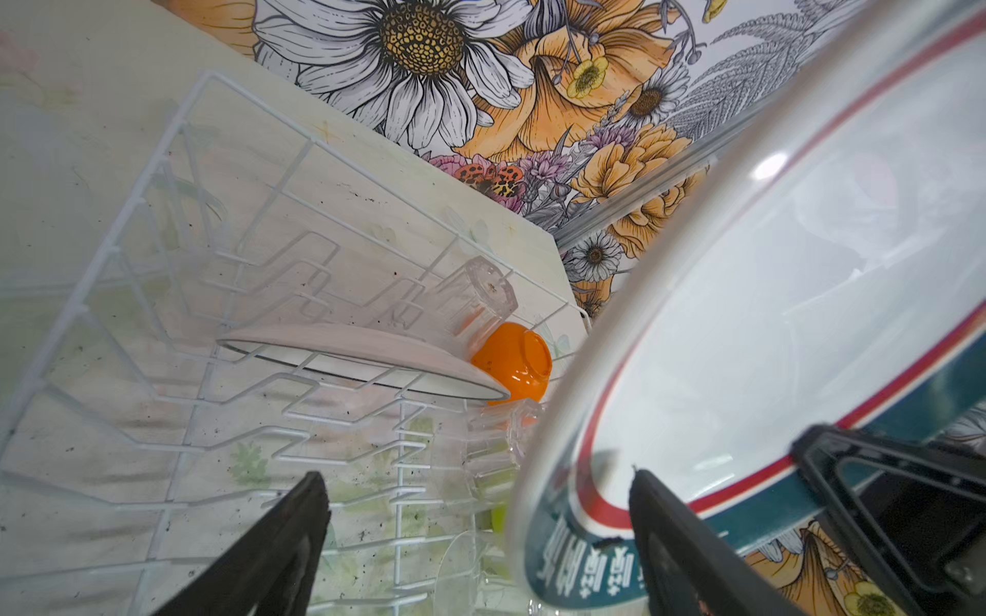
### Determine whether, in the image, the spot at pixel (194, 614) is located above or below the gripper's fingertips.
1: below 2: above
1

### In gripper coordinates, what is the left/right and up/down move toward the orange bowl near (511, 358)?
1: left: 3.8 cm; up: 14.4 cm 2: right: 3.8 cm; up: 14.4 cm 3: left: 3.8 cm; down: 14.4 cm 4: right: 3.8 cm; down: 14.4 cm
4

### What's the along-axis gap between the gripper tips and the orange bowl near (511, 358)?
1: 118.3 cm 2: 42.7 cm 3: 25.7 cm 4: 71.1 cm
3

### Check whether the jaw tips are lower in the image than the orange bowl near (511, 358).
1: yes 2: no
1

